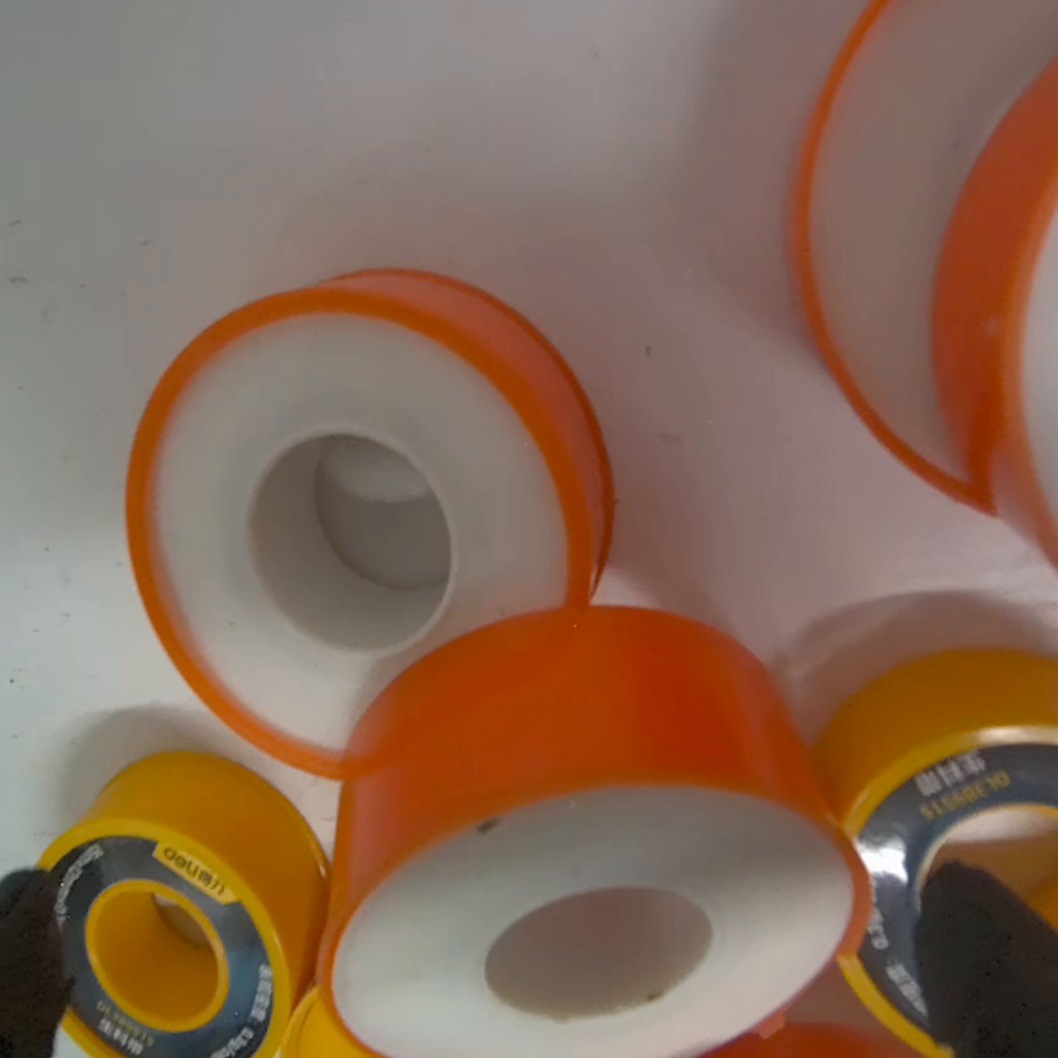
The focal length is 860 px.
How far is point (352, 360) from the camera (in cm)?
11.8
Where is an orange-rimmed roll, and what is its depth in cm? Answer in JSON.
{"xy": [371, 488], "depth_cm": 14.7}
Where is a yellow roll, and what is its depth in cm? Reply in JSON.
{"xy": [192, 861], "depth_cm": 14.9}
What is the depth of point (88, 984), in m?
0.159
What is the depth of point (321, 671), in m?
0.131
